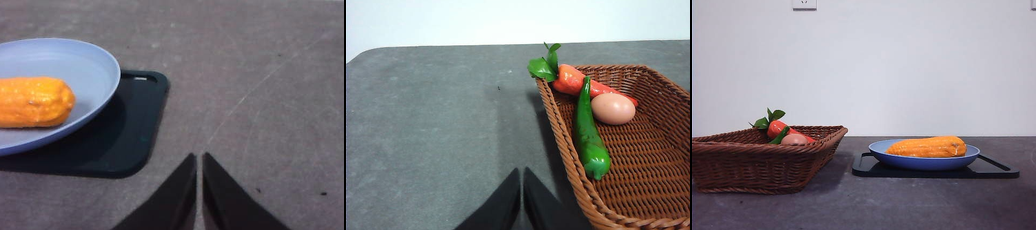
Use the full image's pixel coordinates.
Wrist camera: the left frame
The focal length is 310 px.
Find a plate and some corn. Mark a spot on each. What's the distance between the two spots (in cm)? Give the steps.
Plate: pixel (75, 64), depth ~ 38.6 cm
Corn: pixel (20, 103), depth ~ 27.1 cm
Difference in the image plane ~ 4.2 cm
Depth difference = 38.6 - 27.1 = 11.5 cm
Distance = sqrt(difference in the image plane**2 + depth difference**2) = sqrt(4.2**2 + 11.5**2) = 12.2 cm
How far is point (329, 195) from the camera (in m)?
0.252
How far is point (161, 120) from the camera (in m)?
0.323
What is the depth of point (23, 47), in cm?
38.9
